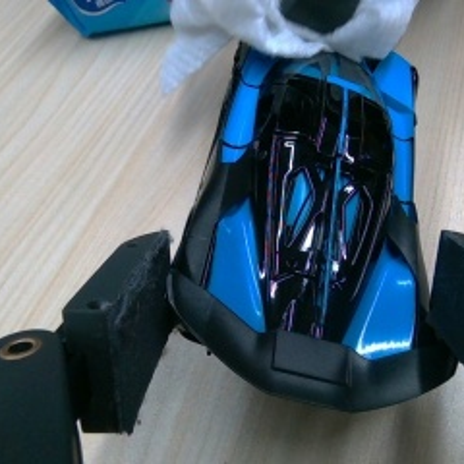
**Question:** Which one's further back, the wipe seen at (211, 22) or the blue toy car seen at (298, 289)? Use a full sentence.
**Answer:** Between the wipe seen at (211, 22) and the blue toy car seen at (298, 289), the one lying at greater depth is the wipe.

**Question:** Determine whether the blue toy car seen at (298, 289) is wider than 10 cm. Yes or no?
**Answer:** No

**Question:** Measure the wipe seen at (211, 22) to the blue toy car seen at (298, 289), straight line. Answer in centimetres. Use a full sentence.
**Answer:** Going straight from the wipe seen at (211, 22) to the blue toy car seen at (298, 289) covers 9.4 cm.

